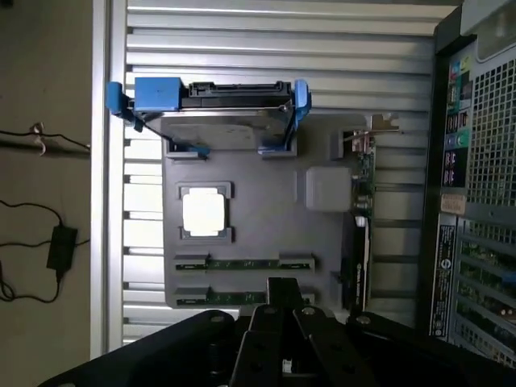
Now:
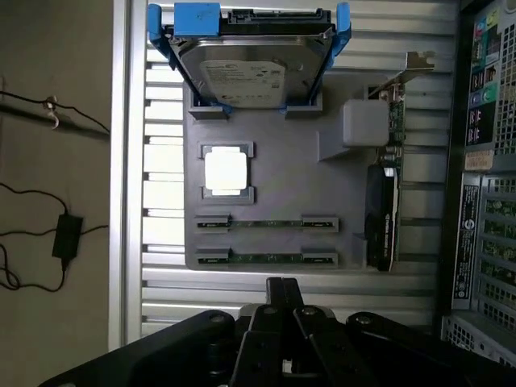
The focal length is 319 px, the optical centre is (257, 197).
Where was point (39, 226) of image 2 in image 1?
[33, 238]
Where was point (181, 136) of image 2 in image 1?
[160, 175]
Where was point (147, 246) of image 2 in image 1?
[128, 283]
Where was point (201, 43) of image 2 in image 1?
[163, 114]
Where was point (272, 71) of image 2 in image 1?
[240, 130]
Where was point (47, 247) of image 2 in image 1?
[42, 259]
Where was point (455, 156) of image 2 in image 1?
[431, 196]
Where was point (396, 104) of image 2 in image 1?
[367, 155]
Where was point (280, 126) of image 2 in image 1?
[258, 166]
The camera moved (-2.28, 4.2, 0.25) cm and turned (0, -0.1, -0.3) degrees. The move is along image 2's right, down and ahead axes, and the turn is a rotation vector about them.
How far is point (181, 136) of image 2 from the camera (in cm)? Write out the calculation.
Same point in image 1: (160, 175)
Lens distortion: small
With the camera's turn undone = (160, 175) rotated by (0, 0.1, 0.3) degrees = (161, 175)
Shift in y = 175 - 136 = 39 px
Pixels from centre = 175 - 197 = -22 px
Depth = (focal length × move down - pixels from centre × move ahead) / shift = (319 × 4.2 - (-22) × 0.25) / 39 = (1339.8 - (-5.5)) / 39 = 1345.3 / 39 = 34.5 cm
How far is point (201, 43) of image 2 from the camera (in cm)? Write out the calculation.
Same point in image 1: (163, 114)
Lens distortion: small
With the camera's turn undone = (163, 114) rotated by (0, 0.1, 0.3) degrees = (164, 114)
Shift in y = 114 - 43 = 71 px
Pixels from centre = 114 - 197 = -83 px
Depth = (focal length × move down - pixels from centre × move ahead) / shift = (319 × 4.2 - (-83) × 0.25) / 71 = (1339.8 - (-20.75)) / 71 = 1360.55 / 71 = 19.2 cm
